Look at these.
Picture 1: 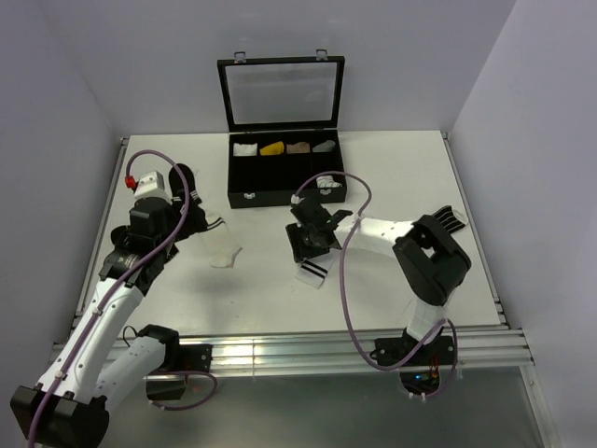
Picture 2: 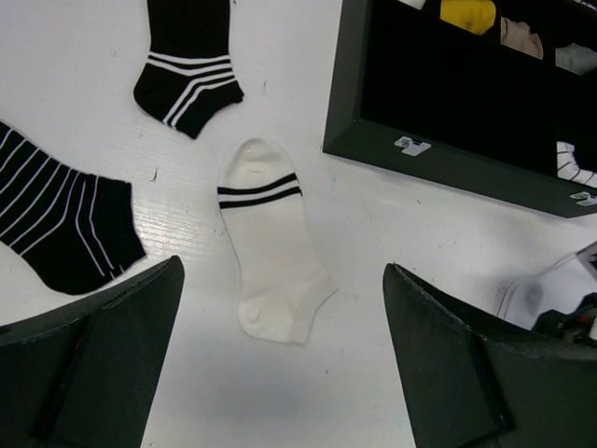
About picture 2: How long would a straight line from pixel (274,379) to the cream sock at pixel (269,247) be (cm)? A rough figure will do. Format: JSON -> {"result_cm": 12}
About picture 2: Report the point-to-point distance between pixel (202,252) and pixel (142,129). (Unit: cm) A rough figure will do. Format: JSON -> {"result_cm": 13}
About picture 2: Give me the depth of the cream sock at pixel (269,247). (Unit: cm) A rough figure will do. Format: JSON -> {"result_cm": 35}
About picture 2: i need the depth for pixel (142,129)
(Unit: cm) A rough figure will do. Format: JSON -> {"result_cm": 33}
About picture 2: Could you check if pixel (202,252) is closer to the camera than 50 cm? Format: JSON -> {"result": true}
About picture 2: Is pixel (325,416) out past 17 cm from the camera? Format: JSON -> {"result": true}
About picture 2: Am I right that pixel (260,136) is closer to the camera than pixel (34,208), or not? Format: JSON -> {"result": false}
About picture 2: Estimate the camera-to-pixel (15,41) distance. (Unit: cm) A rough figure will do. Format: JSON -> {"result_cm": 31}
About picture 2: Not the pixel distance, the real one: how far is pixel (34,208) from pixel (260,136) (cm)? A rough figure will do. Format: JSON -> {"result_cm": 21}
